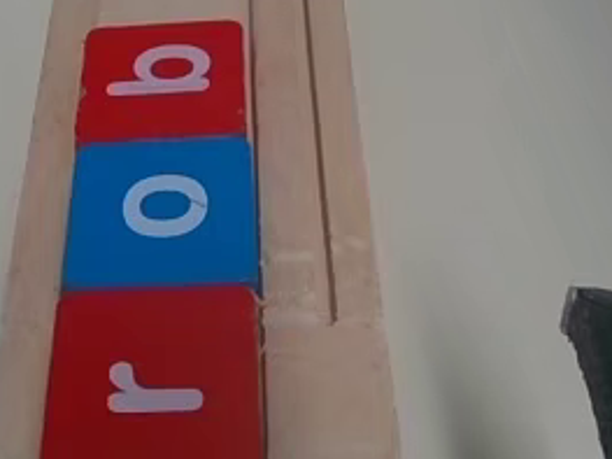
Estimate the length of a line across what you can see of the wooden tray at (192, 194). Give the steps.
Physical size ≈ 5.4 cm
Edge pixels: (22, 198), (367, 191)
Apparent size = √((367 - 22)² + (198 - 191)²) = 345 px
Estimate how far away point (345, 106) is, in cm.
15.4
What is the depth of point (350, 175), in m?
0.14
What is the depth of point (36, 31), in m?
0.18
